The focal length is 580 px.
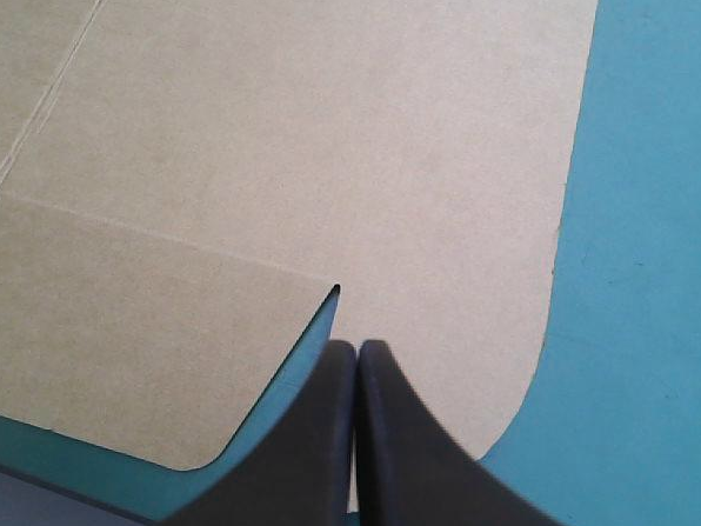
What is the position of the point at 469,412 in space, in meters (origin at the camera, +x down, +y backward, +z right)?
(0.068, -0.270, 0.054)

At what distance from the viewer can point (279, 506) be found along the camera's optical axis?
6.6 cm

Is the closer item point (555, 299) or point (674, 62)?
point (555, 299)

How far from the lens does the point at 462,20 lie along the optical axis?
33.6 centimetres

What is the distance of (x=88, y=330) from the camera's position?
0.27 m

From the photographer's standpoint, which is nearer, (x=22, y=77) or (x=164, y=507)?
(x=164, y=507)

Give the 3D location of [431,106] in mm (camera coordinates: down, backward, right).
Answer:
(-87, -318, 45)

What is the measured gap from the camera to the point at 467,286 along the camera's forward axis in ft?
0.94

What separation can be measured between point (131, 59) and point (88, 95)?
1.22 inches

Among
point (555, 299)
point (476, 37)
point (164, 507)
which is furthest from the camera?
point (476, 37)

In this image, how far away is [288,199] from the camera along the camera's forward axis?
0.975 feet

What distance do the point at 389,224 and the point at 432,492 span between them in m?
0.23

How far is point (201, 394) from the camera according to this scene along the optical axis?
26.7cm

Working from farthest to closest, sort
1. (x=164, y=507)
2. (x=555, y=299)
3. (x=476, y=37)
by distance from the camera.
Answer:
(x=476, y=37), (x=555, y=299), (x=164, y=507)

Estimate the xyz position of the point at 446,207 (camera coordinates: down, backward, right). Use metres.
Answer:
(-0.029, -0.300, 0.050)

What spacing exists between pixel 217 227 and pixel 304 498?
0.23 metres

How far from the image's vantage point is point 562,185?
0.31 meters

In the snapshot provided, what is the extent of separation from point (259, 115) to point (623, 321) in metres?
0.21

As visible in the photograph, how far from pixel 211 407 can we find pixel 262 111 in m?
0.15

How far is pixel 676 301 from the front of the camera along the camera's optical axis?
0.954 ft

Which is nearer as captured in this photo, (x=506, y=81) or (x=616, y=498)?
(x=616, y=498)

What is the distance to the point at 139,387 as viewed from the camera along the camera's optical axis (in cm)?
26.7

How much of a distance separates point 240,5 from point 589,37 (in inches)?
8.07
